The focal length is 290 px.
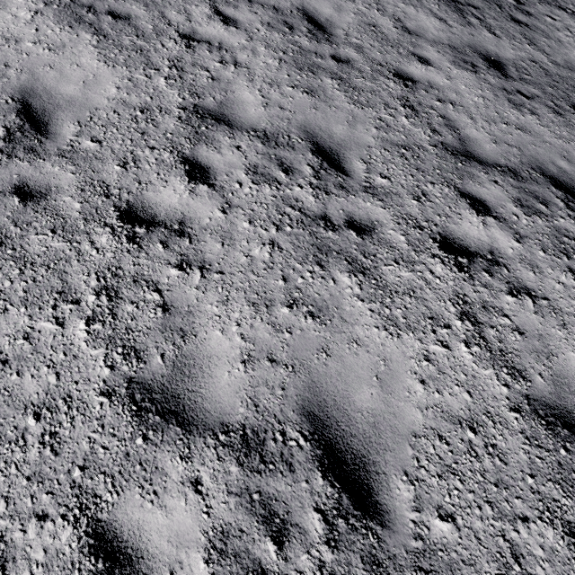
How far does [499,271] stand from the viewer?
12.6 feet

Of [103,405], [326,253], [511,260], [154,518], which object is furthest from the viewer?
[511,260]

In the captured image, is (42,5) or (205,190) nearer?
(205,190)

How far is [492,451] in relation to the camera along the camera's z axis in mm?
2857

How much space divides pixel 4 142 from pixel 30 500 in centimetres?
423

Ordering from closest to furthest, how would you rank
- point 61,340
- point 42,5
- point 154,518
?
point 154,518 → point 61,340 → point 42,5

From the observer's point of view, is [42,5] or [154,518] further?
[42,5]

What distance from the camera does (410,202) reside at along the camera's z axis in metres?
4.21

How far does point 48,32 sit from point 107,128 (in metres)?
2.45

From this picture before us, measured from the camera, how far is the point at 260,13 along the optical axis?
20.0 feet

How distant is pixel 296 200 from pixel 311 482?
325cm

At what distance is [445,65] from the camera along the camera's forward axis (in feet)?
20.7

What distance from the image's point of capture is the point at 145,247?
11.1 ft

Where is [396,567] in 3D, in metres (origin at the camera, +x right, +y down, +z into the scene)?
(0.90, 2.32, 2.38)

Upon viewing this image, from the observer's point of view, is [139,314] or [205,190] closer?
[139,314]

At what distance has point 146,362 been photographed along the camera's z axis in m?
2.85

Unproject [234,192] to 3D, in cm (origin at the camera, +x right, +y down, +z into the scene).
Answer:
(-72, -128, 387)

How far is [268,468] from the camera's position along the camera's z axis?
2.58 metres

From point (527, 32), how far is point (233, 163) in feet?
32.2

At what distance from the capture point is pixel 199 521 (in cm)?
238

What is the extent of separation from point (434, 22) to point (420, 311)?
815cm

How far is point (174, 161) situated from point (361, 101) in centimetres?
354

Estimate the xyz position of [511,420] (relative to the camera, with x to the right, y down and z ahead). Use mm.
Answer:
(2342, 1394, 3004)
